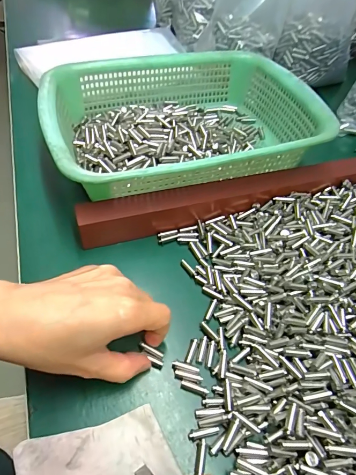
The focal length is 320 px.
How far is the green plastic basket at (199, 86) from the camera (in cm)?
38.3
